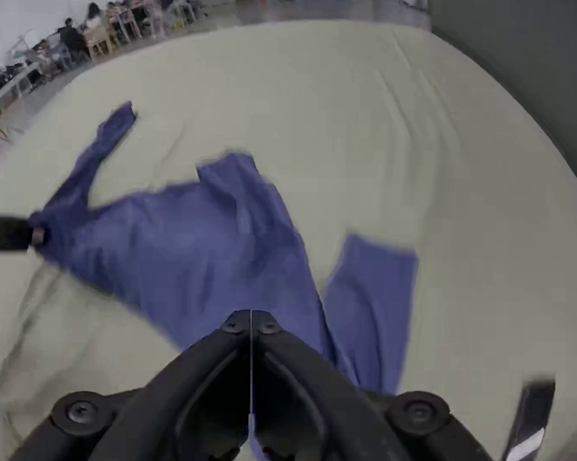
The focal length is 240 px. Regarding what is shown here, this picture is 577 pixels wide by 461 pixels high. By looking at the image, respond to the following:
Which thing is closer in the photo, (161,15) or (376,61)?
(376,61)

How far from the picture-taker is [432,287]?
0.24 m

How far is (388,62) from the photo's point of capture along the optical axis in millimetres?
523

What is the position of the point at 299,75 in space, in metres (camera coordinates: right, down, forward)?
(0.035, -0.348, 0.480)

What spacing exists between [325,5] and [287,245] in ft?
17.19

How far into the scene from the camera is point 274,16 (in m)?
2.76

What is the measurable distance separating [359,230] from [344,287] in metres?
0.07

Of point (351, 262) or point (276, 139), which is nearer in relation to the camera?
point (351, 262)

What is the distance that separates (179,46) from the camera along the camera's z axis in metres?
0.74

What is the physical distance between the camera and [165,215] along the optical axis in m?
0.29

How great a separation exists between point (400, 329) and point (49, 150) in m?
0.88

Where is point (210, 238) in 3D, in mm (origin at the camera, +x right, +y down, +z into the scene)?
(-89, 10, 270)

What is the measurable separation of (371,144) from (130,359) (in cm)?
43.5

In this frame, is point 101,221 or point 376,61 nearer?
point 101,221

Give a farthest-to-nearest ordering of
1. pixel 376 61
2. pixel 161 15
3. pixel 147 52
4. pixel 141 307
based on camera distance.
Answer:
pixel 161 15 → pixel 147 52 → pixel 376 61 → pixel 141 307

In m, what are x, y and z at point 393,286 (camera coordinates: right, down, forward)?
(0.113, 0.060, 0.244)

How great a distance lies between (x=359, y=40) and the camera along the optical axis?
625 millimetres

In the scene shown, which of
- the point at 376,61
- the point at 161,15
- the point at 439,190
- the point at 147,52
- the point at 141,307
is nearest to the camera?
the point at 141,307

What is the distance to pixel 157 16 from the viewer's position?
266.4 cm

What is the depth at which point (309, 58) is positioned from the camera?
1.761ft

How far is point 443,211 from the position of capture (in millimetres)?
286

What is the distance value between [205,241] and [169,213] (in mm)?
72

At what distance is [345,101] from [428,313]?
0.38m
